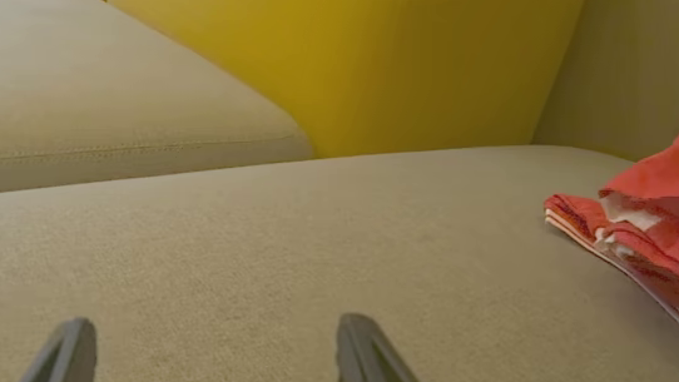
Weighing pixel (246, 213) against pixel (392, 167) for camera distance, the nearer is pixel (246, 213).
Of pixel (526, 370) and pixel (98, 115), the more distant from the viewpoint is pixel (98, 115).
From where the picture was taken, pixel (269, 155) is about 74.9 centimetres away.
When pixel (619, 33) and pixel (481, 239) are compared by camera distance, the farther is pixel (619, 33).
From pixel (98, 115) to pixel (392, 167) it is 31.9 centimetres.
